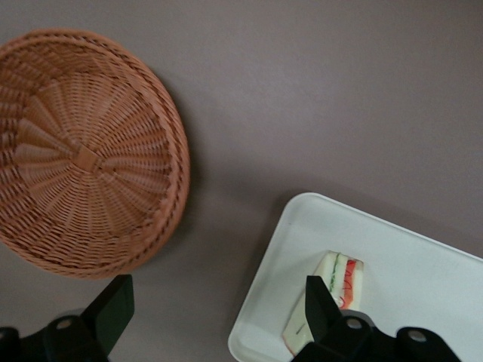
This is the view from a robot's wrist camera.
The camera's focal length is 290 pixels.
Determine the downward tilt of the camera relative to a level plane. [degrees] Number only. 79
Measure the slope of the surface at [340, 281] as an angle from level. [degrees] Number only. 52
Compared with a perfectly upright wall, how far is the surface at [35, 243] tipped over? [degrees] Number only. 35
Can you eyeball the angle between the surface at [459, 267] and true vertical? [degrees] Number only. 89
